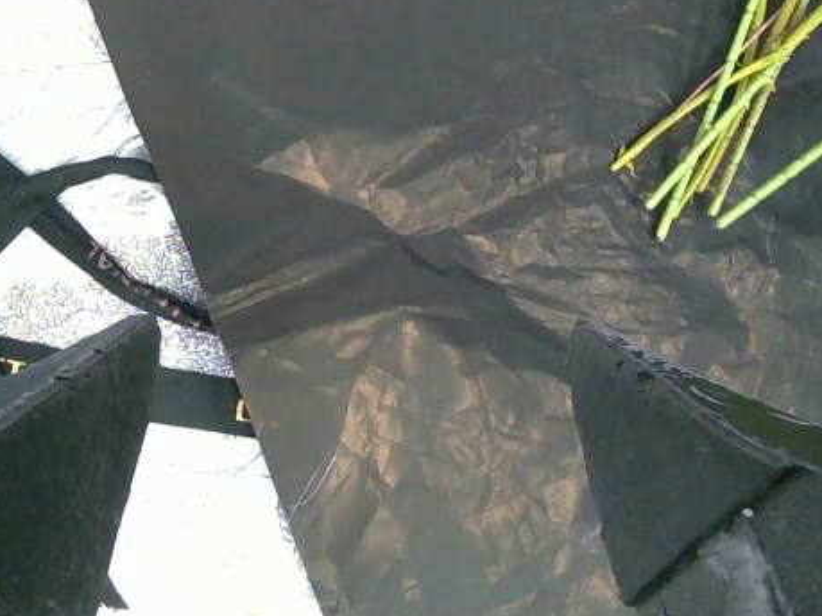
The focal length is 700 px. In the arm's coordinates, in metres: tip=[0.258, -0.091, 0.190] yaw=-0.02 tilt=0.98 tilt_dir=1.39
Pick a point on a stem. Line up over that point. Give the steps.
Stem: pixel (742, 208)
Spot straight below the gripper: (270, 318)
Gap right in the picture ≈ 0.254 m
Gap up in the picture ≈ 0.063 m
Picture right, in the arm's axes = (cos(yaw), sin(yaw)) = (cos(-0.02), sin(-0.02)) = (1.000, -0.020)
Picture up, in the arm's axes = (-sin(yaw), cos(yaw)) = (0.020, 1.000)
Move = gap right · picture right + gap up · picture up = 0.254 · (1.000, -0.020) + 0.063 · (0.020, 1.000) = (0.255, 0.058) m
New position = tip + move = (0.258, -0.091) + (0.255, 0.058) = (0.513, -0.033) m
Length of the move = √(0.255² + 0.058²) = 0.262 m
Already lined up (within 0.02 m)? 0.262 ≥ 0.02, so no
